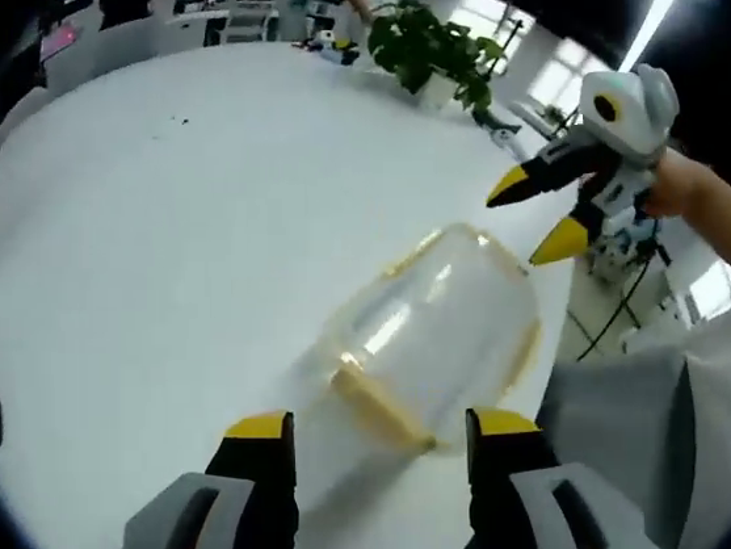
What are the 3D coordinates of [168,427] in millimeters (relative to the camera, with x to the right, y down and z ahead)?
(-134, 100, 130)

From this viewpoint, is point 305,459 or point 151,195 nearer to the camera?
point 305,459

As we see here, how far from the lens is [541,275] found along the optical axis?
0.370m

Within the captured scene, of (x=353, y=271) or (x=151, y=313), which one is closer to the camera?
(x=151, y=313)

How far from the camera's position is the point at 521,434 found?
7.3 cm

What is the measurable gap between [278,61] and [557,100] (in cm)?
493.4

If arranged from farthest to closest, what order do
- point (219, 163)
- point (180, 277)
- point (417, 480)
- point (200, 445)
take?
point (219, 163) > point (180, 277) > point (417, 480) > point (200, 445)

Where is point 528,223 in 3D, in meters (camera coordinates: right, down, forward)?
(0.303, -0.097, 0.452)

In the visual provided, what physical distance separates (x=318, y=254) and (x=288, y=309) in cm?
6.3

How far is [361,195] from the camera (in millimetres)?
321

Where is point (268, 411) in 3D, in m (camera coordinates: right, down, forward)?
(-0.067, 0.091, 0.164)

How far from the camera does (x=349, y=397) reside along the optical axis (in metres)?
0.188

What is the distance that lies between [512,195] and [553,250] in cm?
7.2

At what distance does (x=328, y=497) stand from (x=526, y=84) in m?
5.494

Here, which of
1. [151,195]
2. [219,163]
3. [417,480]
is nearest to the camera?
[417,480]

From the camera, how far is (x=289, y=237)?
25.2cm

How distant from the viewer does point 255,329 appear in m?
0.194

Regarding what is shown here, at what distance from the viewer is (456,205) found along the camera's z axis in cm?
38.3

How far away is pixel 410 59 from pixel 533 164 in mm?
527

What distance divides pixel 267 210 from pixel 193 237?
79mm

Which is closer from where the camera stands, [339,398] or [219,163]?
[339,398]

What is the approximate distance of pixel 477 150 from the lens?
578 millimetres

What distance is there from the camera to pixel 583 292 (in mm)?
2028
